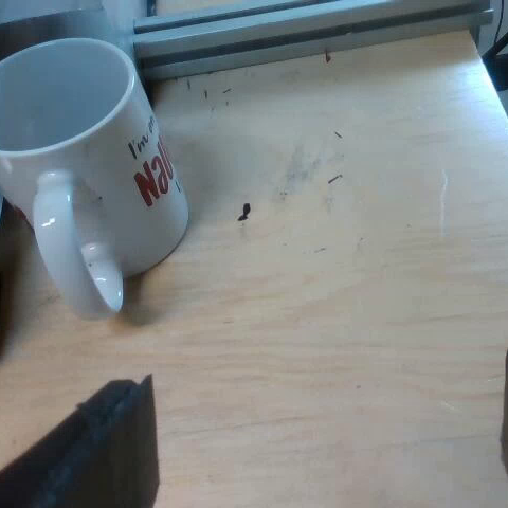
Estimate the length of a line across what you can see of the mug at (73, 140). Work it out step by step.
True size ≈ 12.2 cm
Edges: (17, 53), (153, 266)
Size in the image = √((153 - 17)² + (266 - 53)²) = 253 px
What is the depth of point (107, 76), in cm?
32.2
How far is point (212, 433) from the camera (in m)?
0.288
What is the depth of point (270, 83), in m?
0.434
